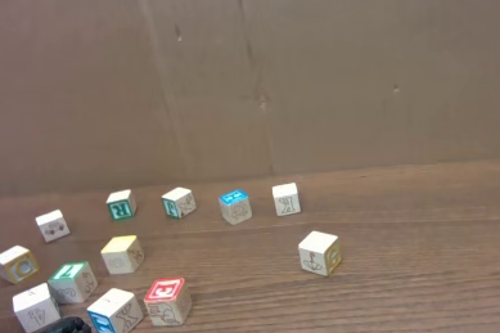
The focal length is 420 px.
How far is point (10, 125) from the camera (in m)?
0.70
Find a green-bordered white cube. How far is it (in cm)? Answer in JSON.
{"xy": [72, 282], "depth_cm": 41.7}
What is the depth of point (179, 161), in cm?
67.7
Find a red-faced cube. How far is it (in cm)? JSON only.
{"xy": [169, 297], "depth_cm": 36.5}
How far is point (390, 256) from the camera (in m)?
0.42
